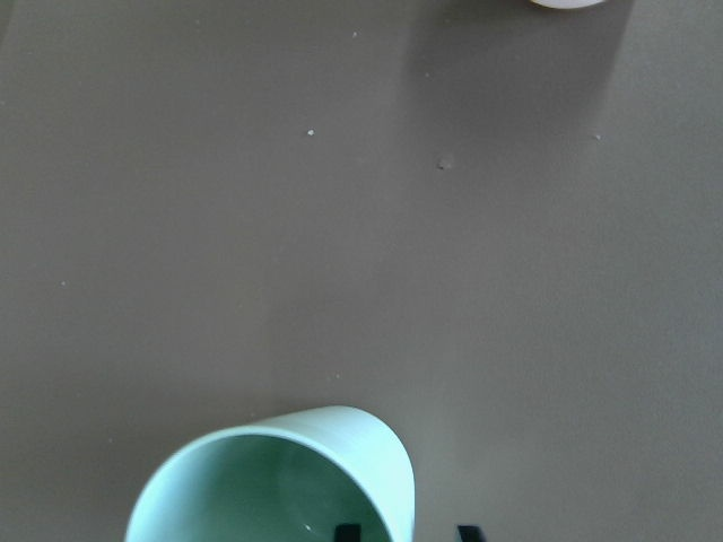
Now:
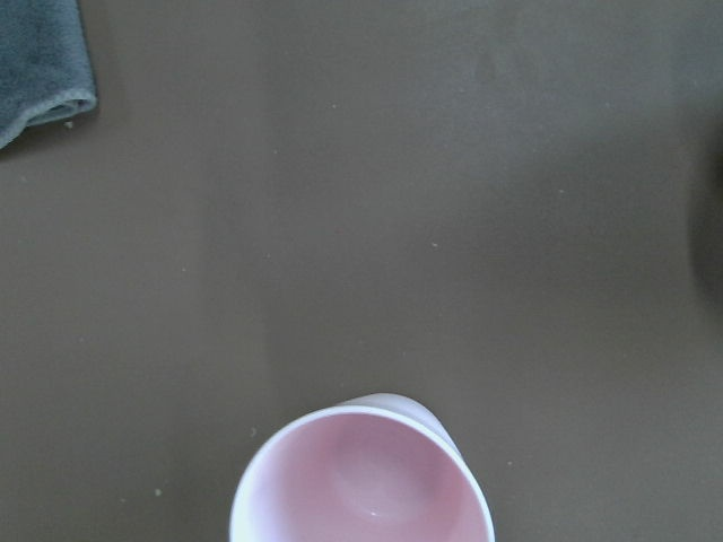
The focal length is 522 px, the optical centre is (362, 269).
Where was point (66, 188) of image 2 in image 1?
out of view
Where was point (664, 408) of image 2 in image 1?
out of view
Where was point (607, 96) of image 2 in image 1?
out of view
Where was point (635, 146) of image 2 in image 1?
out of view
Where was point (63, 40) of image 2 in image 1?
out of view
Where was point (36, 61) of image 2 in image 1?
out of view
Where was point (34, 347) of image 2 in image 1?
out of view
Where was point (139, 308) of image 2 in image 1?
out of view
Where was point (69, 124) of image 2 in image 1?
out of view
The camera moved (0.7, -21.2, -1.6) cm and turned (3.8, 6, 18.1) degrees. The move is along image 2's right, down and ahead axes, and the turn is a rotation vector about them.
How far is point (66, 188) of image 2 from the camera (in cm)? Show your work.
Match in image 1: out of view, so can't triangulate
Depth by eye ≈ 26.5 cm
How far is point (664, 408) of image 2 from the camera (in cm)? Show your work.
Match in image 1: out of view, so can't triangulate
Depth by eye ≈ 21.6 cm
